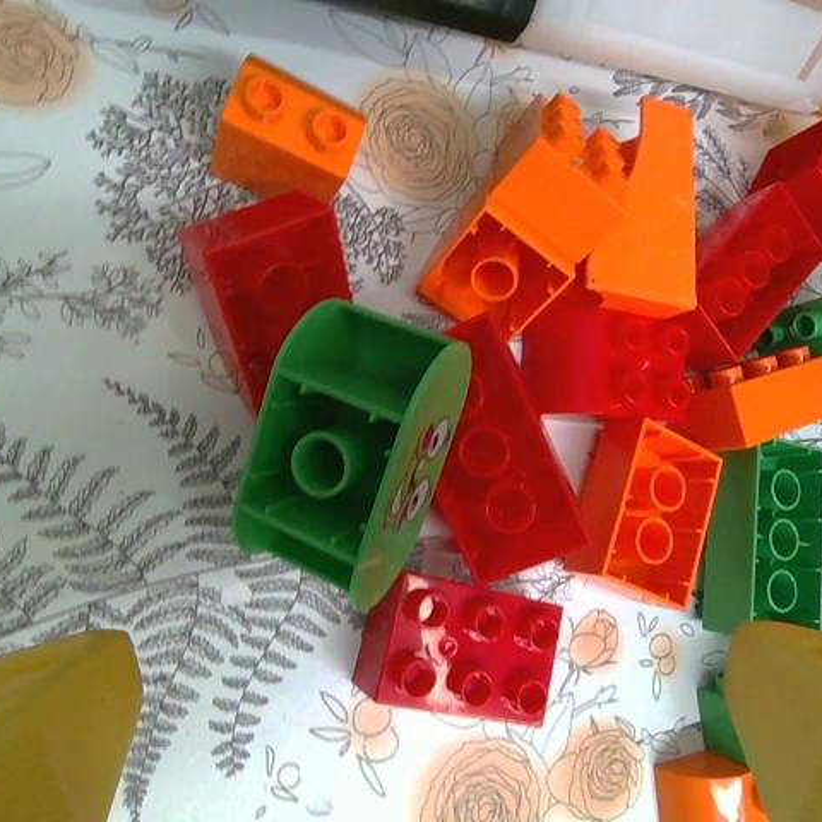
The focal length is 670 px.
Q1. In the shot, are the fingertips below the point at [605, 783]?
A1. no

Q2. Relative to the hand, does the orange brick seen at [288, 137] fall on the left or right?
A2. left

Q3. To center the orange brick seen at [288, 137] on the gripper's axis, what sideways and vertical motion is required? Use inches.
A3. left 1.3in, up 2.4in

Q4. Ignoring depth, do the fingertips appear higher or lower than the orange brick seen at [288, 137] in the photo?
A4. lower

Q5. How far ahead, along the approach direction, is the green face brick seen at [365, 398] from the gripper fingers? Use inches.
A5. approx. 2.0in

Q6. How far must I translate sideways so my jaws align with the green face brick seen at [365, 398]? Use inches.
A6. left 0.5in

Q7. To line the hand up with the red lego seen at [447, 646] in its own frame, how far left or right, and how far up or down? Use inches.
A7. right 0.2in, down 2.1in

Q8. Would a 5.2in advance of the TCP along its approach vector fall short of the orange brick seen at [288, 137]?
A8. no

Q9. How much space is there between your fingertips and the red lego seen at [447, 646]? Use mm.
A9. approx. 75mm

